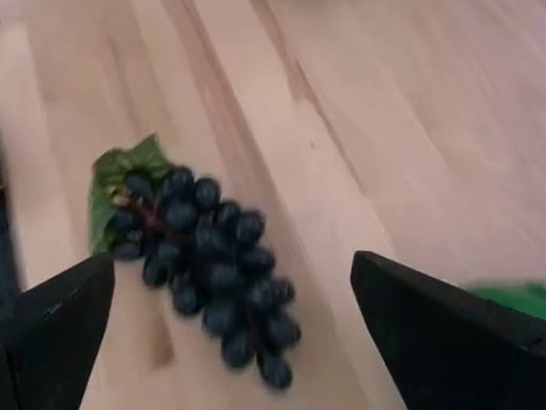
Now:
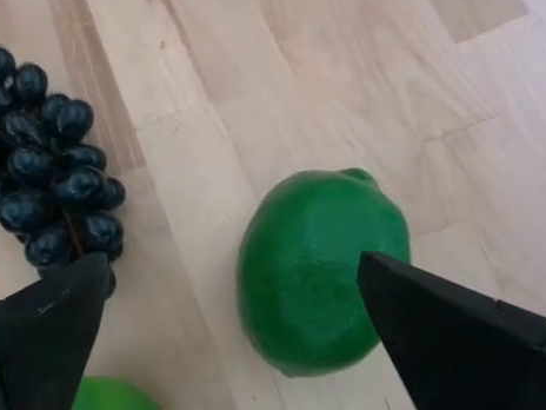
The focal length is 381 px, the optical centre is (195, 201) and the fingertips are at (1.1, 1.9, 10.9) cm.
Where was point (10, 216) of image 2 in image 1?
[212, 322]
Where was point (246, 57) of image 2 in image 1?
[397, 152]
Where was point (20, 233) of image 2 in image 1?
[217, 335]
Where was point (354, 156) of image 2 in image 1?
[522, 248]
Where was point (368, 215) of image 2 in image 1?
out of view
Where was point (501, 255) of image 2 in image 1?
out of view
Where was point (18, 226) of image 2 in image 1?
[220, 332]
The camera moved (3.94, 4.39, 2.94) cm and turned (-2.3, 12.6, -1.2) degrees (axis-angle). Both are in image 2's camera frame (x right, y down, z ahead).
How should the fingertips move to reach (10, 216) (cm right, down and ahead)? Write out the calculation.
Same point in image 1: (212, 322)
Lens distortion: small
Corrected for the turn = (212, 322) rotated by (2.3, -12.6, 1.2) degrees = (125, 306)
Shift in x = 125 - 10 = 115 px
Pixels from centre = 125 - 195 = -70 px
Depth = (focal length * move right - pixels from centre * move ahead) / shift = (381 * 3.94 - (-70) * 2.94) / 115 = (1501.14 - (-205.8)) / 115 = 1706.94 / 115 = 14.8 cm
Right of the camera = (x - centre x) * depth / focal length = (10 - 195) * 14.8 / 381 = -7.2 cm
Down from the camera = (y - centre y) * depth / focal length = (216 - 201) * 14.8 / 381 = 0.6 cm
From the fingertips = (right, down, depth) - fingertips = (-7.2, 0.6, 14.8) - (1.1, 1.9, 10.9) = (-8.3, -1.3, 3.9) cm
Between the fingers? no
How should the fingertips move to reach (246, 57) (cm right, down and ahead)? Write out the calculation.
Same point in image 1: (397, 152)
Lens distortion: small
Corrected for the turn = (397, 152) rotated by (2.3, -12.6, 1.2) degrees = (301, 144)
Shift in y = 144 - 57 = 87 px
Pixels from centre = 144 - 201 = -57 px
Depth = (focal length * move down - pixels from centre * move ahead) / shift = (381 * 4.39 - (-57) * 2.94) / 87 = (1672.59 - (-167.58)) / 87 = 1840.17 / 87 = 21.2 cm
Right of the camera = (x - centre x) * depth / focal length = (246 - 195) * 21.2 / 381 = 2.8 cm
Down from the camera = (y - centre y) * depth / focal length = (57 - 201) * 21.2 / 381 = -8.0 cm
From the fingertips = (right, down, depth) - fingertips = (2.8, -8.0, 21.2) - (1.1, 1.9, 10.9) = (1.7, -9.9, 10.3) cm
Between the fingers? no
